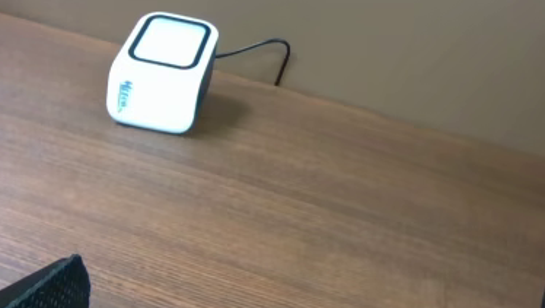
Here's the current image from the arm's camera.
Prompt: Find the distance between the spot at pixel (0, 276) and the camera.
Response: Close to 12.5 inches.

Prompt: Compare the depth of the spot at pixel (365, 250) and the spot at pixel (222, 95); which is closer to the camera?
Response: It looks like the spot at pixel (365, 250) is nearer.

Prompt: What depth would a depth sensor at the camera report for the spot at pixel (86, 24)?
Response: Close to 26.3 inches.

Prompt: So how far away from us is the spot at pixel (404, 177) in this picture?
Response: That's 19.3 inches.

